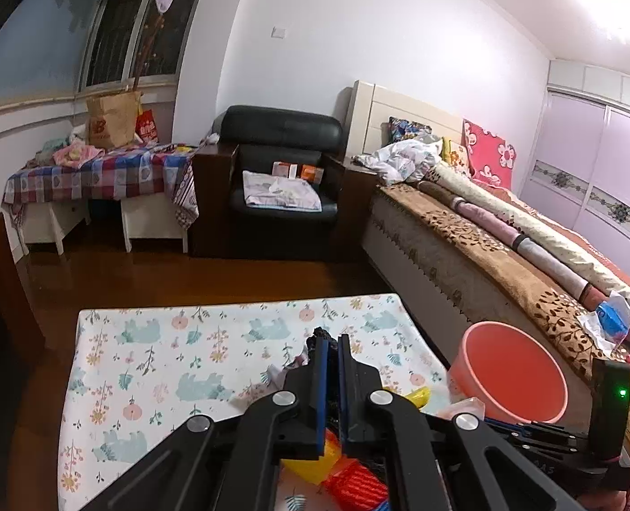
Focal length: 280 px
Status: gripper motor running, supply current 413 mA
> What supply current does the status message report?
413 mA
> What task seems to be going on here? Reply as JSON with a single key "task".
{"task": "handling colorful items on a patterned mat with a gripper"}
> From the camera, how far is the surface at (x=182, y=243) in inches?
Its depth is about 55.1 in.
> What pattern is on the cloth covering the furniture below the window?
A plaid check pattern
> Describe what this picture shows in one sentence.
A black gripper is held over a light patterned mat in a bedroom with a bed, a black armchair, a cloth-covered table and a pink bucket.
